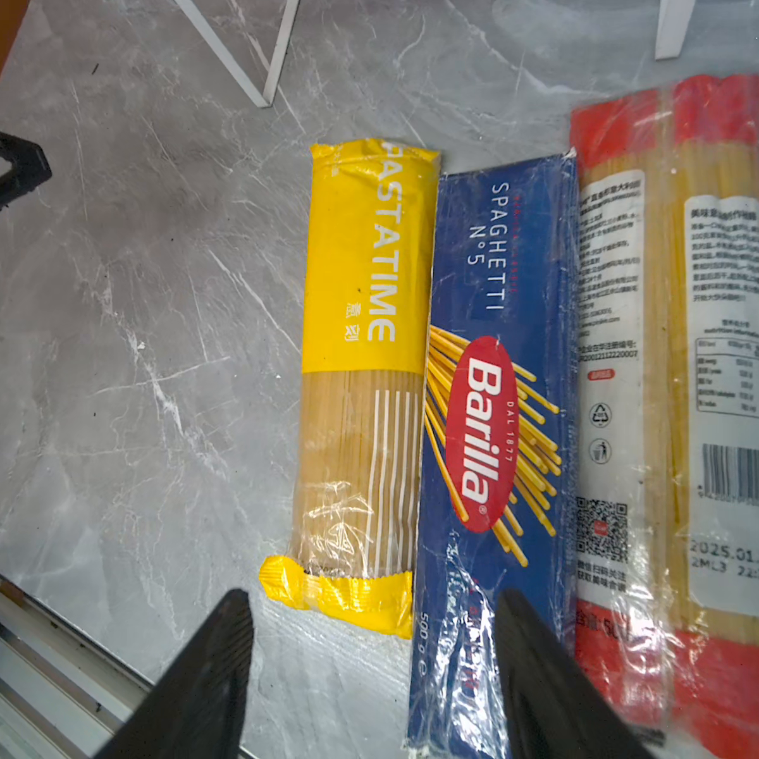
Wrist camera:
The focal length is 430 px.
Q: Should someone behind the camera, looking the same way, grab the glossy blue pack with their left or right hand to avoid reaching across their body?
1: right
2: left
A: 1
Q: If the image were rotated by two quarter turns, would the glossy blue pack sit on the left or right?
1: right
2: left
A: 2
